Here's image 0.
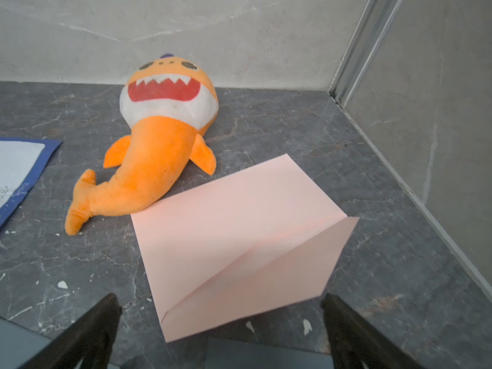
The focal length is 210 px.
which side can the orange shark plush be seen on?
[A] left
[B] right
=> [A] left
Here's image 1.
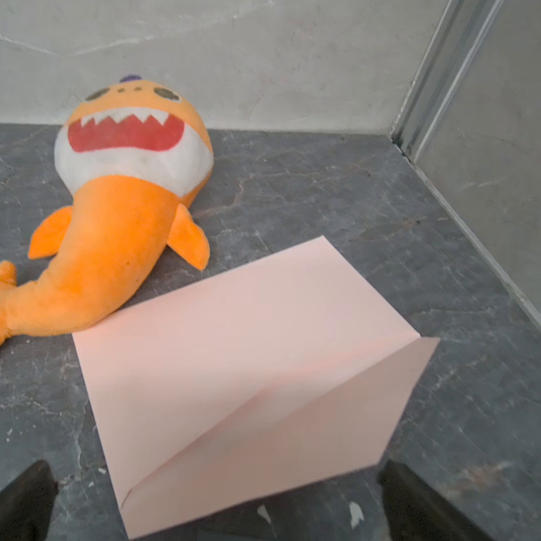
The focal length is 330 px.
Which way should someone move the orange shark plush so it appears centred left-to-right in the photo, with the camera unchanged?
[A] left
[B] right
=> [B] right
